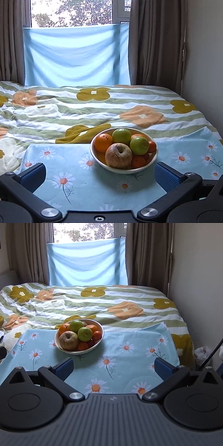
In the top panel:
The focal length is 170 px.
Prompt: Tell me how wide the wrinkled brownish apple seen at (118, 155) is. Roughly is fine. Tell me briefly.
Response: 7 cm or so.

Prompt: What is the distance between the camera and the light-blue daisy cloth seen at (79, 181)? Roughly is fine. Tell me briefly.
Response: 42 cm or so.

